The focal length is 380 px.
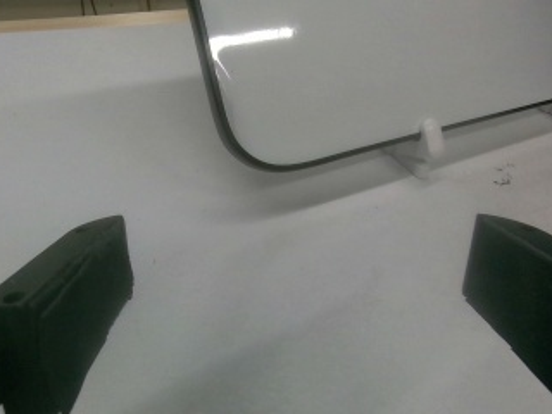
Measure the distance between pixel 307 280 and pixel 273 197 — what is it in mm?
55

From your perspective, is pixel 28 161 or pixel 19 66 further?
pixel 19 66

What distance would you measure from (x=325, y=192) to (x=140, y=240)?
0.105 metres

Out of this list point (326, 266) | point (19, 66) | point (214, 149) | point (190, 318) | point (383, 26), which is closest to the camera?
point (190, 318)

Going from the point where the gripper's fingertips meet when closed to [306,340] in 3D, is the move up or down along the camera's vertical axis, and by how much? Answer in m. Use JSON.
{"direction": "down", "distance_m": 0.048}

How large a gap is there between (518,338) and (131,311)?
135 millimetres

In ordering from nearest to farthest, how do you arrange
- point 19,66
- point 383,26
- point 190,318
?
point 190,318
point 383,26
point 19,66

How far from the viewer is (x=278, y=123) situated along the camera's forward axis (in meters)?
0.176

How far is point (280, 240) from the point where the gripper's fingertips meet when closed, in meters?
0.078

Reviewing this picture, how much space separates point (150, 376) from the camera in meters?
0.139

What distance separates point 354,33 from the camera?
195 millimetres

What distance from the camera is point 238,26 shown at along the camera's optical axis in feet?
0.550

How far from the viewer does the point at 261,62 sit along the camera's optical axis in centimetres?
17.2

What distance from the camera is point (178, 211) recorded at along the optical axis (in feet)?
0.644

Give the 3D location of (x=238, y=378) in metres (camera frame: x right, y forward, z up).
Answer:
(-0.014, 0.142, -0.066)

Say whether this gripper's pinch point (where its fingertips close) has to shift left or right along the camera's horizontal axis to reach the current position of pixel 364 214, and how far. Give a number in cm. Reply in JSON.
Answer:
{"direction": "right", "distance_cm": 4.4}

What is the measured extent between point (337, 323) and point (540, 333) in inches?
3.68

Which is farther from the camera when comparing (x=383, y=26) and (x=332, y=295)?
(x=383, y=26)

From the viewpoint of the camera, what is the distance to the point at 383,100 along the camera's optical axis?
0.670 feet

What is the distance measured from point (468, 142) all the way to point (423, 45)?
89mm

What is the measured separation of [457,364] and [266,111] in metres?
0.137

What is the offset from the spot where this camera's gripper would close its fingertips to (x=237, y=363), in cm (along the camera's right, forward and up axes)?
(-2.0, 3.3, -5.4)

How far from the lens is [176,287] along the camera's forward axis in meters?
0.166

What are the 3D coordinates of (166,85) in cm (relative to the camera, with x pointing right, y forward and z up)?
(-8.3, 27.9, 9.2)

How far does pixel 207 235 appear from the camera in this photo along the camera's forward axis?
0.187 m

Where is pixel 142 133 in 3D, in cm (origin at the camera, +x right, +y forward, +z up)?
(-8.6, 23.7, 4.7)

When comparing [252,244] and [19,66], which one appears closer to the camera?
[252,244]
